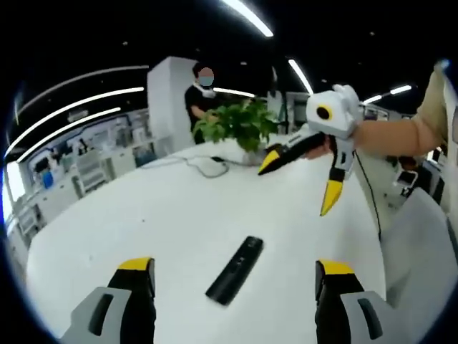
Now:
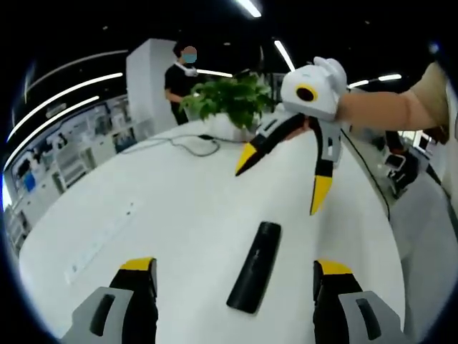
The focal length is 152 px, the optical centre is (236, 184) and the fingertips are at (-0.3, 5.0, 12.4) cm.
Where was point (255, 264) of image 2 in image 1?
[236, 269]
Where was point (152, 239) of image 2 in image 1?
[158, 244]
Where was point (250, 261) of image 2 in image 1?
[232, 266]
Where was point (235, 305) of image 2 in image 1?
[213, 297]
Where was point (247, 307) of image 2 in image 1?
[221, 300]
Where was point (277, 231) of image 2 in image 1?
[259, 245]
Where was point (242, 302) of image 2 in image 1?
[218, 294]
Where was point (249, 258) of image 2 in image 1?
[230, 264]
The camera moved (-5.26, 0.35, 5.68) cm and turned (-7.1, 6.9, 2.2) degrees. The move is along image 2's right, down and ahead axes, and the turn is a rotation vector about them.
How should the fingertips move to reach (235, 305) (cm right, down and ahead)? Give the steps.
In image 1: (213, 297)
Lens distortion: too large to triangulate
Estimated depth ≈ 14.1 cm
Right of the camera ≈ -0.2 cm
Down from the camera ≈ 14.6 cm
From the fingertips = (right, down, depth) - fingertips = (-0.2, 14.6, 14.1) - (-0.3, 5.0, 12.4) = (0.1, 9.6, 1.7) cm
Would closing now pinch that exact spot? no
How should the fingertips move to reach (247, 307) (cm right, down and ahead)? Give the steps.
In image 1: (221, 300)
Lens distortion: too large to triangulate
Estimated depth ≈ 13.8 cm
Right of the camera ≈ 1.4 cm
Down from the camera ≈ 14.8 cm
From the fingertips = (right, down, depth) - fingertips = (1.4, 14.8, 13.8) - (-0.3, 5.0, 12.4) = (1.7, 9.8, 1.4) cm
Would closing now pinch that exact spot? no
